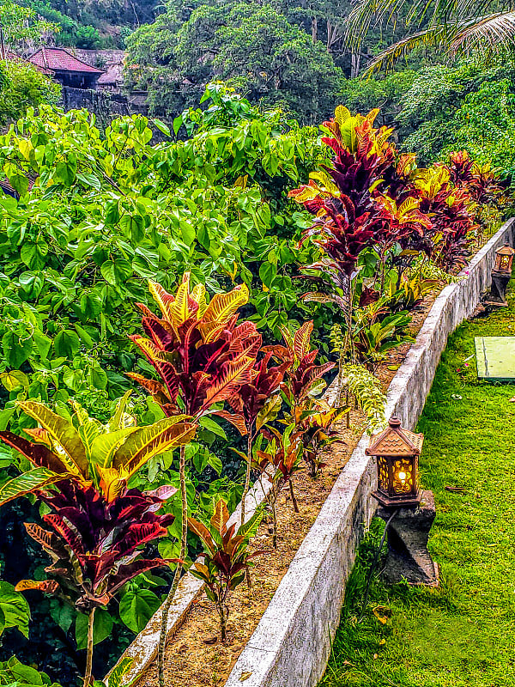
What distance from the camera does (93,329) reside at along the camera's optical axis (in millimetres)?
2566

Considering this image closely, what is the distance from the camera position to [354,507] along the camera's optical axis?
9.25 ft

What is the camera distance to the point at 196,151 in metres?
3.95

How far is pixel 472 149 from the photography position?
11.4 meters

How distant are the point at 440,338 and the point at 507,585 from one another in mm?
2925

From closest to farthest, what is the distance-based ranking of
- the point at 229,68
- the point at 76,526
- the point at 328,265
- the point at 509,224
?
1. the point at 76,526
2. the point at 328,265
3. the point at 509,224
4. the point at 229,68

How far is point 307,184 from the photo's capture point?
4582 millimetres

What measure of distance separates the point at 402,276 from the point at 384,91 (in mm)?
19521

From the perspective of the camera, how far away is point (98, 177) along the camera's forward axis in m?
3.70

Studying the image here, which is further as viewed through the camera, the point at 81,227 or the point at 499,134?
the point at 499,134

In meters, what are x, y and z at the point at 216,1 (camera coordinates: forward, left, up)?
(29.30, 1.83, 15.38)

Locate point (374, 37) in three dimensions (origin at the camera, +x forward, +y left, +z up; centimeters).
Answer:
(2683, -482, 1260)

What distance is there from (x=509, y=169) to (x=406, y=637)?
933 cm

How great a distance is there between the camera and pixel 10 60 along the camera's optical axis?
21.9m

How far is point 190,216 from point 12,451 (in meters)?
1.42

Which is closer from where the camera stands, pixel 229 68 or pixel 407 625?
pixel 407 625

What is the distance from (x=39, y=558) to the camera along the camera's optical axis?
275 cm

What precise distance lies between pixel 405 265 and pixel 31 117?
3.29 metres

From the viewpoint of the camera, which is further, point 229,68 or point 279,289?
point 229,68

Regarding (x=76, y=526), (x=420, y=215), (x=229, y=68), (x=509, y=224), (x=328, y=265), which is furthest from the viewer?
(x=229, y=68)

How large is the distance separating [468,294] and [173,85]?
22.3 metres

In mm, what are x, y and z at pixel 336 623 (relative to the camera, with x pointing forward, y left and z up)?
(2516, -303, -1082)

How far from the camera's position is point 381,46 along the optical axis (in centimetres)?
2675
